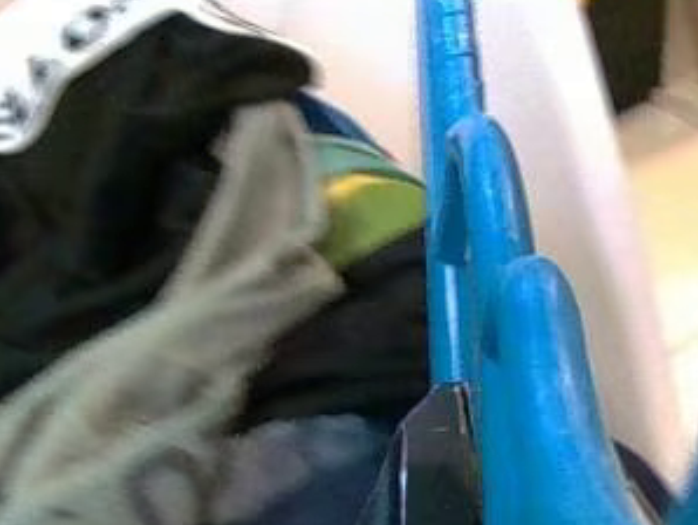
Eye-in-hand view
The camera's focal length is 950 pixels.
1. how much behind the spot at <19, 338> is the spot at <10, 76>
64 mm
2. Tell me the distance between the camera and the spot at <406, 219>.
241 mm
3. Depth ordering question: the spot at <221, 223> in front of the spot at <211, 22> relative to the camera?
yes
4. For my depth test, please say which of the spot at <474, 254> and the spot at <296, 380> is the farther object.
the spot at <296, 380>
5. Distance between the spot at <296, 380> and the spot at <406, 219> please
58 mm
